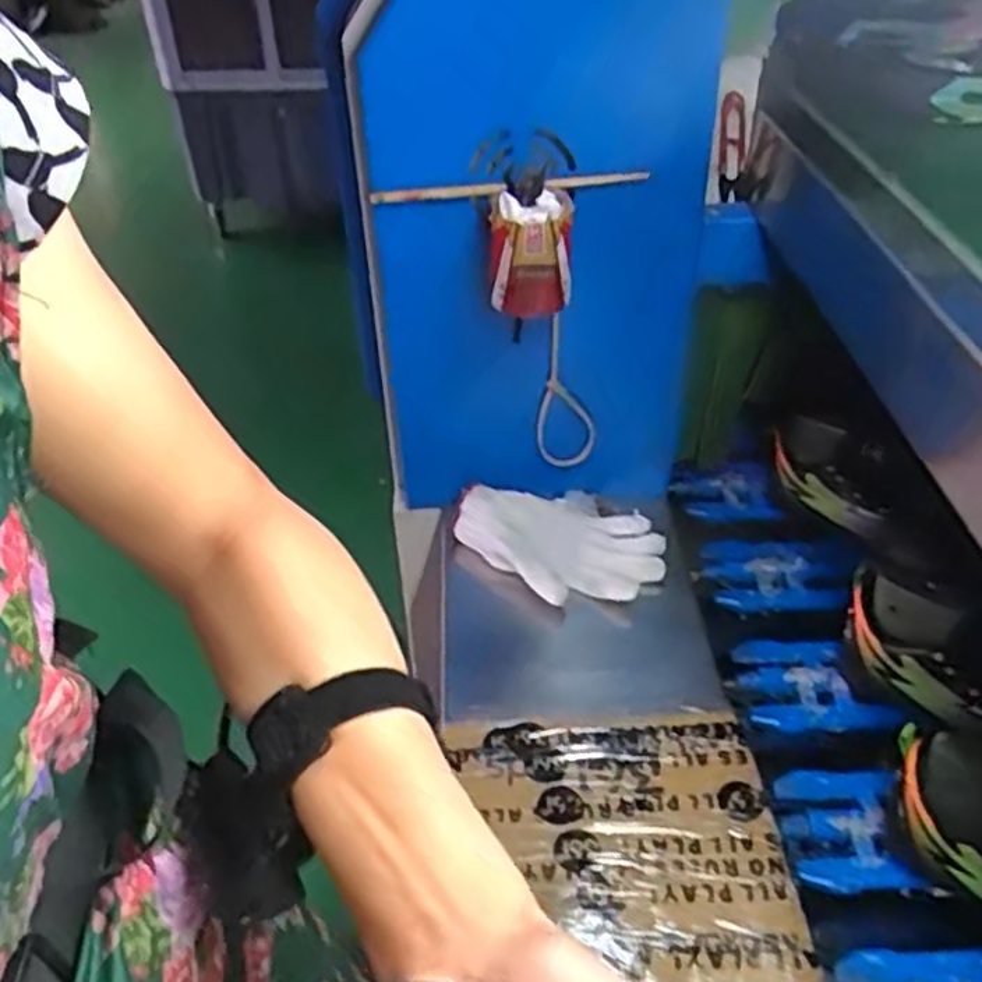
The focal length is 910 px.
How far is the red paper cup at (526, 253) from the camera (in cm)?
73.7
